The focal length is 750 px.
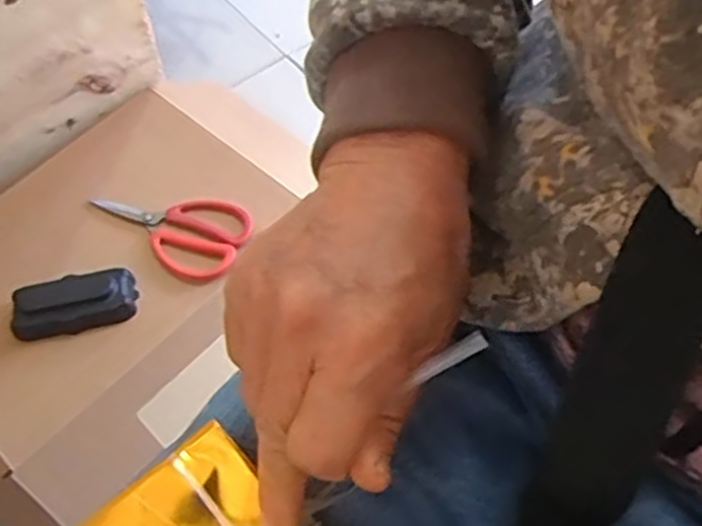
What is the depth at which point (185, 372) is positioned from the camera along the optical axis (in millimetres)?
653

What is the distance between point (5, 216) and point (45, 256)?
0.228 ft

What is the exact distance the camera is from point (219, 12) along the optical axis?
3.537 feet

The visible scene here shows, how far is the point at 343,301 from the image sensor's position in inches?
9.05

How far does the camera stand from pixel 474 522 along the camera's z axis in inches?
11.22

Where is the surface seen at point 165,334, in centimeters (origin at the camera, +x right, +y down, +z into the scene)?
(-16.0, 6.2, 64.2)

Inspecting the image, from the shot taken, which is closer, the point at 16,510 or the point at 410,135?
the point at 410,135

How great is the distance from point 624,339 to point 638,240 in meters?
0.030

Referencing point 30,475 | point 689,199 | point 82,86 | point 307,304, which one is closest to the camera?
point 689,199

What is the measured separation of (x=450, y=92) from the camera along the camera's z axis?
281 mm

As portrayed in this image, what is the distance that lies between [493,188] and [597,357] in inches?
3.43

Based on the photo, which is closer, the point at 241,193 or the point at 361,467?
the point at 361,467

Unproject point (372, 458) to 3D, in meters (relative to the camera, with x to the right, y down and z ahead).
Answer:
(0.007, 0.062, 0.237)

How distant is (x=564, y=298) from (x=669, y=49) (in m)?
0.101

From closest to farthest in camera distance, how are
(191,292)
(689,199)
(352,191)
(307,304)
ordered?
(689,199), (307,304), (352,191), (191,292)

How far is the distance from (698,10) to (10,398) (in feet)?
1.941

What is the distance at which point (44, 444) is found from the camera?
590 millimetres

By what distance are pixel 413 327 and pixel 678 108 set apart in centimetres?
9.6

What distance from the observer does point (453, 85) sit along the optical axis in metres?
0.282

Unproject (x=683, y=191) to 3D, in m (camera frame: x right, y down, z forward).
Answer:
(0.079, -0.017, 0.185)

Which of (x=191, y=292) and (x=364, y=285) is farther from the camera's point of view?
(x=191, y=292)

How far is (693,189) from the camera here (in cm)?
18.1

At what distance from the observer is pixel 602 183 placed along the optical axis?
0.245m
